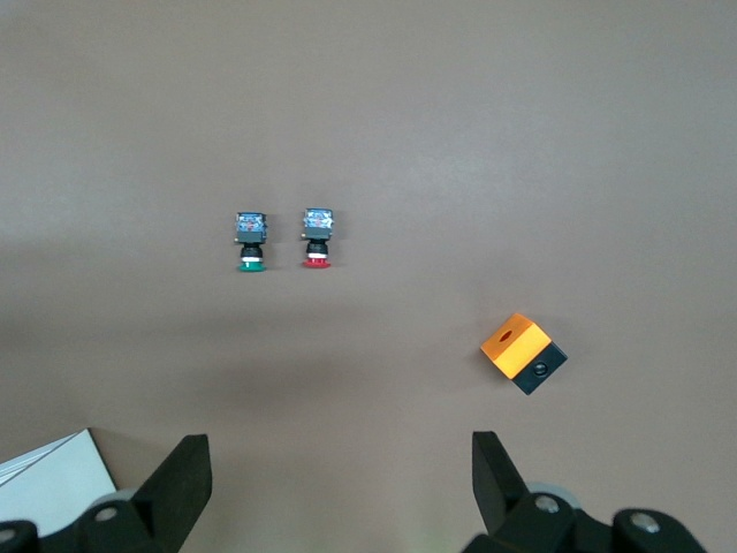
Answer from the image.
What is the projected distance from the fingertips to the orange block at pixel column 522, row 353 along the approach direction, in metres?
0.390 metres ahead.

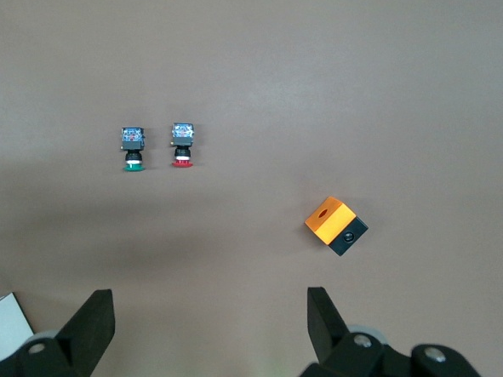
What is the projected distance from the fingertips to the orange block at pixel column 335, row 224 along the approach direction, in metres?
0.396 metres ahead.

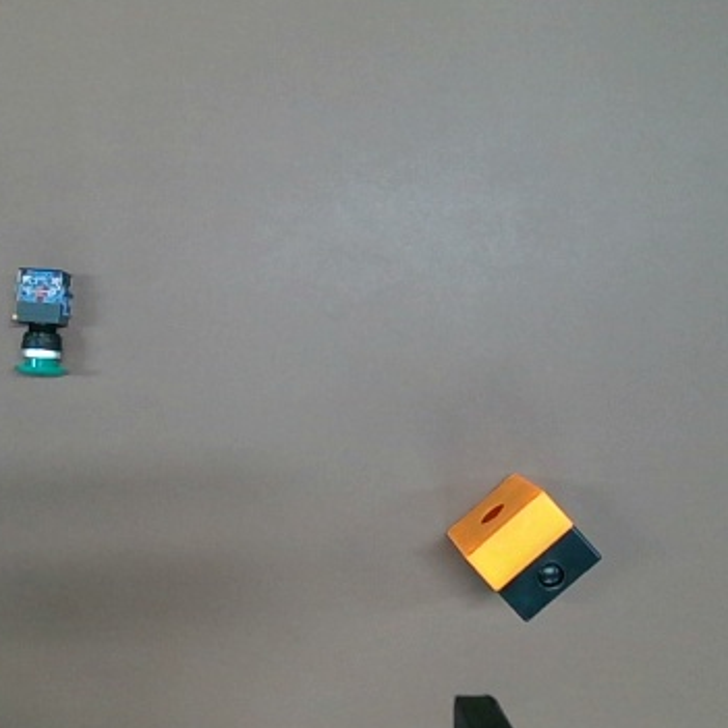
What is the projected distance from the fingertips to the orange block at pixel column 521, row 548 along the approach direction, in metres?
0.390 metres ahead.

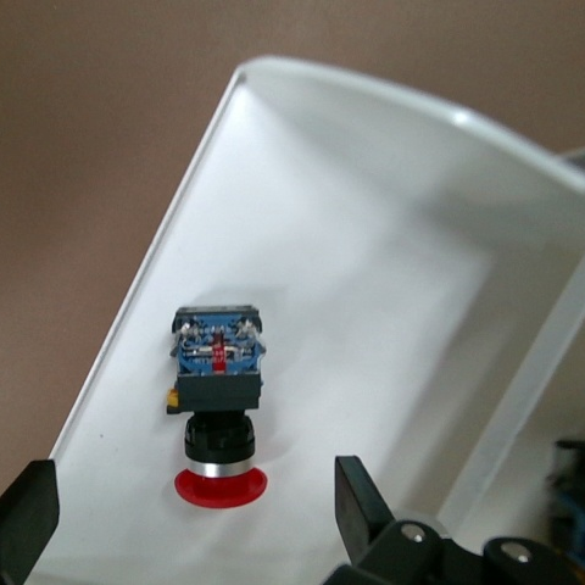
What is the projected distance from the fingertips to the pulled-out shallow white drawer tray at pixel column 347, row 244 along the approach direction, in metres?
0.081 metres ahead.

